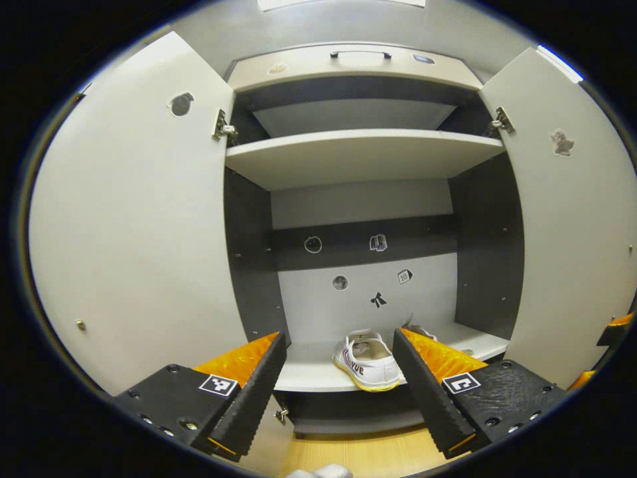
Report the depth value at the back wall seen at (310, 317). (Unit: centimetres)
Approximately 53.2 cm.
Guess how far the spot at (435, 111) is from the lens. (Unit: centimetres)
I'd estimate 33.4 cm.
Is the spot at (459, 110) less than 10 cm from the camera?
No.
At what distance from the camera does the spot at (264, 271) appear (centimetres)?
About 44.4 cm from the camera.
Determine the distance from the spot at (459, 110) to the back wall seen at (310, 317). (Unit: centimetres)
Approximately 68.3 cm.
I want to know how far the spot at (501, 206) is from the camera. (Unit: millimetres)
The spot at (501, 206) sits about 280 mm away.
